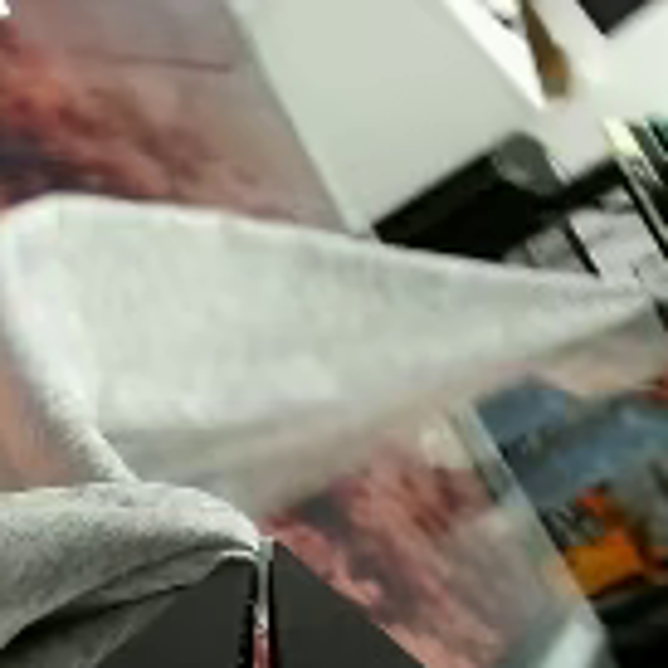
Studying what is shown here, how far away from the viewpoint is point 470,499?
113.7 centimetres

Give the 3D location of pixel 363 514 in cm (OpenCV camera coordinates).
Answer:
(2.4, 14.9, 96.5)

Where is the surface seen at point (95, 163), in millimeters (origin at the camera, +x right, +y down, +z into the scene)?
(-186, -133, 910)

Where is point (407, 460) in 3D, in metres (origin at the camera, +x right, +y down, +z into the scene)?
(0.066, 0.116, 1.068)

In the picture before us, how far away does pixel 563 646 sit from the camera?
1145 millimetres

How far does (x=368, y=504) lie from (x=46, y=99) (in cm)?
41.6

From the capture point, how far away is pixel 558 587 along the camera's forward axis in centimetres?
120.0

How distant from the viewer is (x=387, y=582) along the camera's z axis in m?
0.946

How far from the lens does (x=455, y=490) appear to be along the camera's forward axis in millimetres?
1120

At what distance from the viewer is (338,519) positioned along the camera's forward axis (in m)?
0.932

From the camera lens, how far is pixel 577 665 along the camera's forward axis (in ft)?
3.767

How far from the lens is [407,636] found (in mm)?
928

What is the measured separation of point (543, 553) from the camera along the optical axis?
3.982 ft
